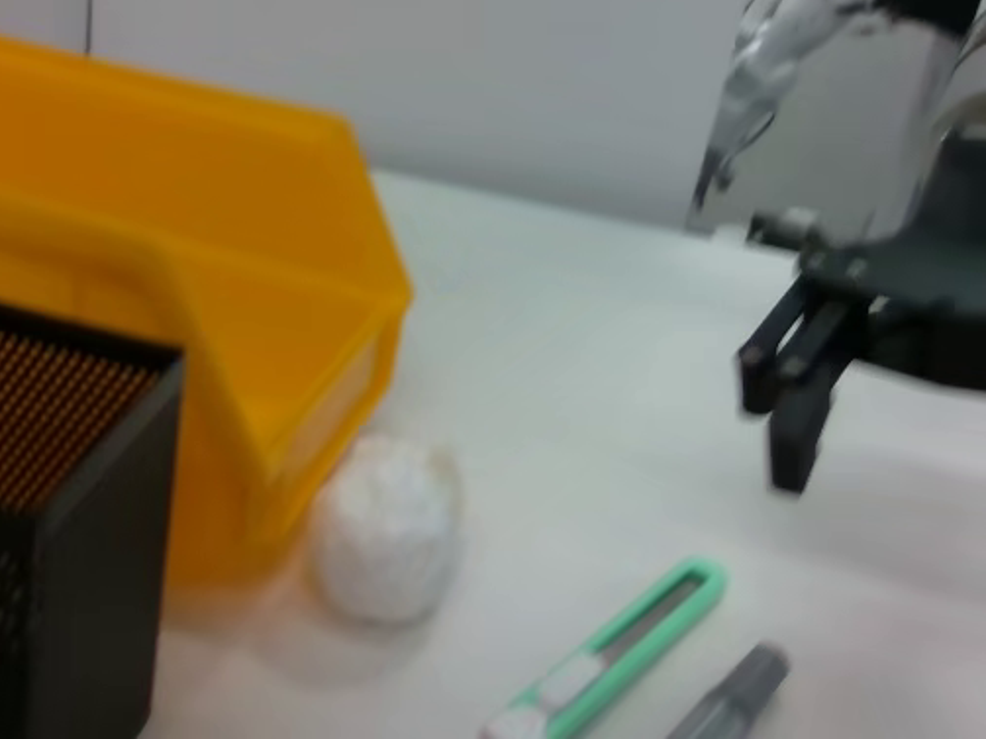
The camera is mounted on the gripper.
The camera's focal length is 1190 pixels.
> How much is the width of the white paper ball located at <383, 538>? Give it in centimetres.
4.5 centimetres
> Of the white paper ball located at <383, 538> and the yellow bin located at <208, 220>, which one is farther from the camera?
the yellow bin
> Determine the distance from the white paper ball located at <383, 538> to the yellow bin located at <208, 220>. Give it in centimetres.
14.8 centimetres
